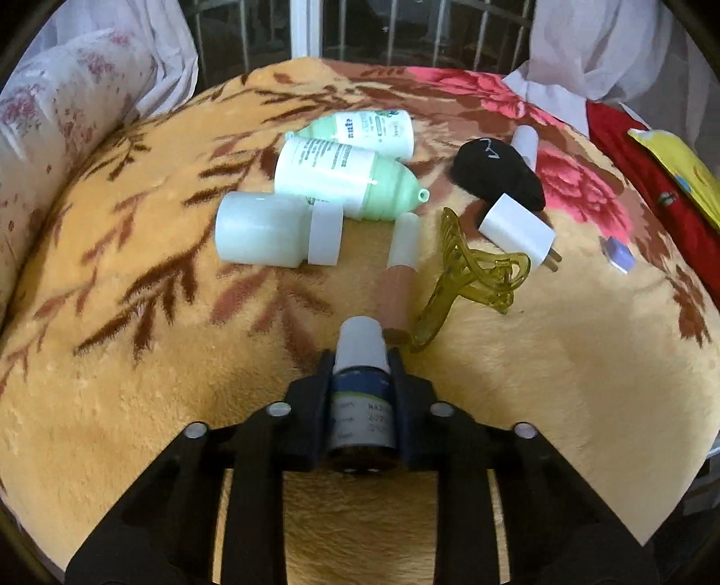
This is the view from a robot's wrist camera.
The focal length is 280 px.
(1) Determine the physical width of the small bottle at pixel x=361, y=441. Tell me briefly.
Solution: The estimated width of the small bottle at pixel x=361, y=441 is 2.1 cm.
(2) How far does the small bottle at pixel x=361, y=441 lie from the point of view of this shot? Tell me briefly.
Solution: From the lens, the small bottle at pixel x=361, y=441 is about 7.3 cm away.
